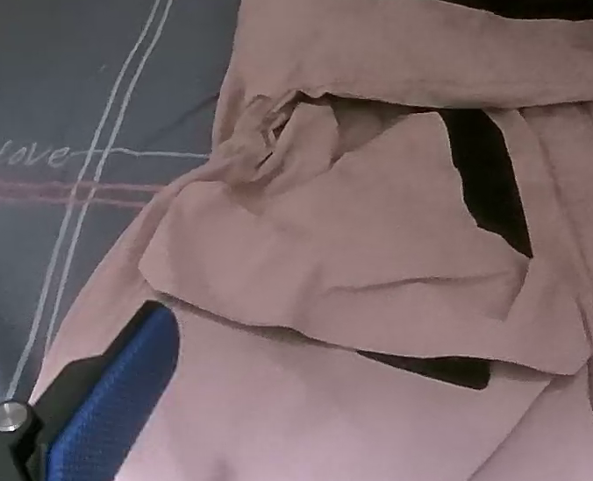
- Which object, the spot at pixel <218, 359> or the spot at pixel <557, 212>, has more distance to the camera?
= spot at pixel <557, 212>
- How far into the scene is the blue bedsheet at <45, 52>, counting from the camera, in centimeters? Leave out the unit.
= 44.3
- If I'm looking through this camera, how far away is the pink jacket at <397, 260>, in centimeters? Leave out the unit.
= 23.0
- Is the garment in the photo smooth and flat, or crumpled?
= Crumpled, with folds
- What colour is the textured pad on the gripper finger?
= The textured pad on the gripper finger is blue.
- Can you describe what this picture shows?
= A gripper finger with a blue pad is next to a crumpled pinkish garment with black patches, lying on a dark blue-grey fabric with white and pink lines.
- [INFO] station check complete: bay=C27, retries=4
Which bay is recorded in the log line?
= The log line records bay C27.
- So is the spot at pixel <151, 1> further from the camera than 85 cm, would you say?
= nope
